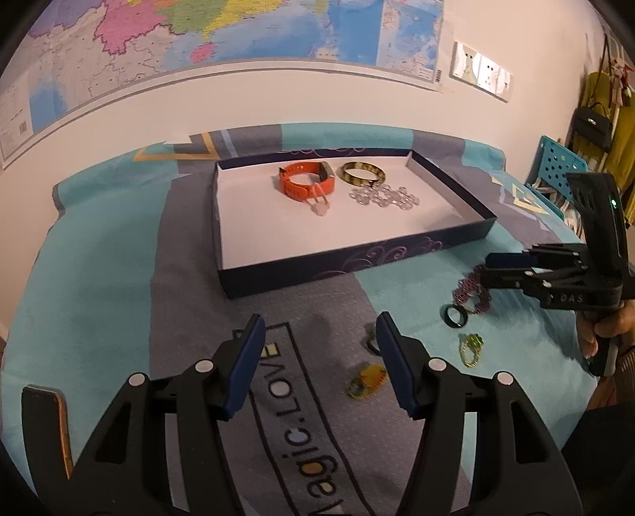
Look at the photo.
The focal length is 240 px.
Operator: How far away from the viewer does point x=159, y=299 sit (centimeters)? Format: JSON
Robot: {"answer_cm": 16}
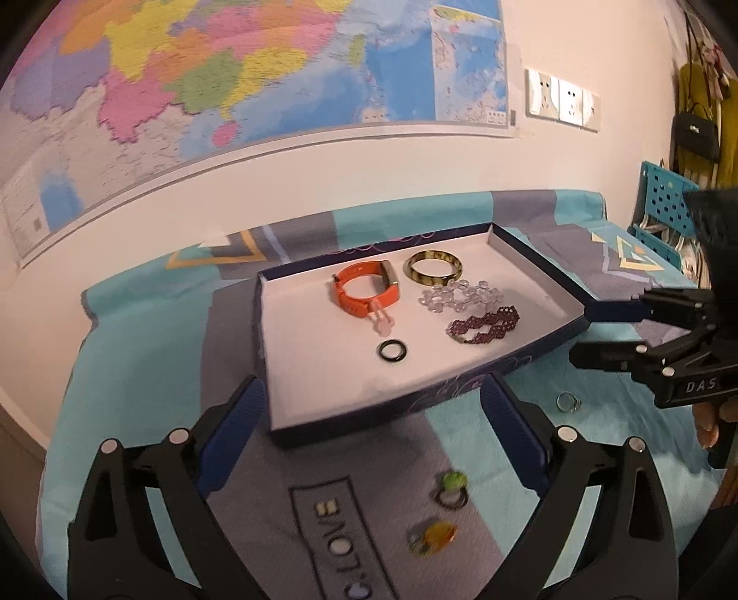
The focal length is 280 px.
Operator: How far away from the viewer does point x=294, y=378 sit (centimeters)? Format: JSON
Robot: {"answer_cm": 21}
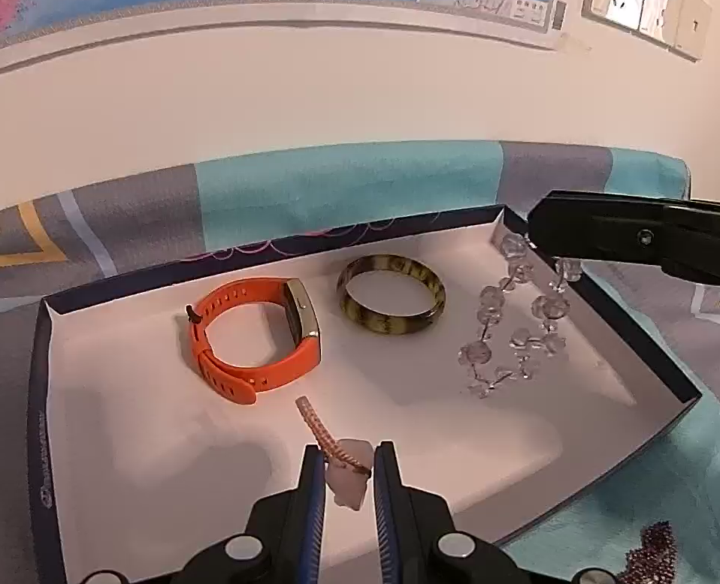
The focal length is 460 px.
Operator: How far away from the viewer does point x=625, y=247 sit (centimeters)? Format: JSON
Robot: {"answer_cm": 12}
